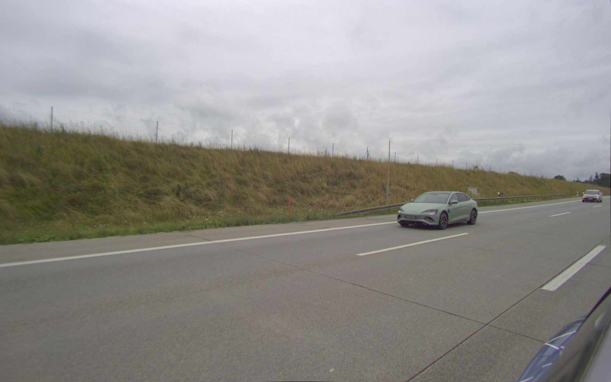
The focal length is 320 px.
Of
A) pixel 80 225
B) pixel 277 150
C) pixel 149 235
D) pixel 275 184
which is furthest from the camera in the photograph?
pixel 277 150

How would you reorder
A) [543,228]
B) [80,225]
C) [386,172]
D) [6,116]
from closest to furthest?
[80,225] < [543,228] < [6,116] < [386,172]

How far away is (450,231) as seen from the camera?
11.3 meters

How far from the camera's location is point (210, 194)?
16950 mm

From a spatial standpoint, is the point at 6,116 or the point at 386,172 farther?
the point at 386,172

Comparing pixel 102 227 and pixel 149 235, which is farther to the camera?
pixel 102 227

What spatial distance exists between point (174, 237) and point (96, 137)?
10.9 metres

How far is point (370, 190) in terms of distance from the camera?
85.0 feet

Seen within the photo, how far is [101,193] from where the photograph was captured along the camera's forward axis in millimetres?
14204

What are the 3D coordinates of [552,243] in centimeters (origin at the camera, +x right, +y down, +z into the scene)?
(704, 152, 886)

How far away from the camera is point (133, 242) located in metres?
8.91

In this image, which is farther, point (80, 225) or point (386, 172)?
point (386, 172)

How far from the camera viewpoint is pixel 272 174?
2149 centimetres

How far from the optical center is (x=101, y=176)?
15012mm

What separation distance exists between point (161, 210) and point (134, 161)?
4.10 meters

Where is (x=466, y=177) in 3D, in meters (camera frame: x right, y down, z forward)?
(22.13, -1.29, 42.44)

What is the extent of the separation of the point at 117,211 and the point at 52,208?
2276mm

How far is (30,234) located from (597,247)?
1560 cm

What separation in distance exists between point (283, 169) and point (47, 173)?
43.3 feet

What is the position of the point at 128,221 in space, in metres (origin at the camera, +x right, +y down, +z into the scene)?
(-7.43, 1.40, 13.54)

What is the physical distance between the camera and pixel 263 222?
1425 centimetres

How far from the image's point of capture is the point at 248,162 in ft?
70.2

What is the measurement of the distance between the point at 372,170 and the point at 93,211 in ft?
75.3
